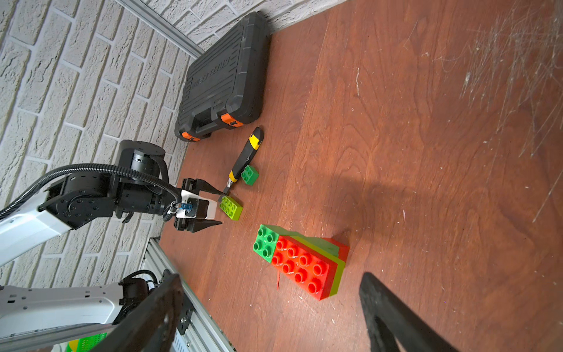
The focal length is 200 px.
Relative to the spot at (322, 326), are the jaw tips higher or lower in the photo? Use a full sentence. In the photo, the jaw tips appear higher than the spot at (322, 326).
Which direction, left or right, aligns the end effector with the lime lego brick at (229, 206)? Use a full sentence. Compared with the jaws, the lime lego brick at (229, 206) is off to the left.
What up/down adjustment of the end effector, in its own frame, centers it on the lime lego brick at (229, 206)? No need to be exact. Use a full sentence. The up/down offset of the lime lego brick at (229, 206) from the tool axis, in the gripper's frame, is 190 mm down.
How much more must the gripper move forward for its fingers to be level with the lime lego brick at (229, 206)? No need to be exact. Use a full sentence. The remaining forward travel before the fingers are even with the lime lego brick at (229, 206) is 326 mm.
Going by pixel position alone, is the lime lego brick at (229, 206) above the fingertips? Yes.
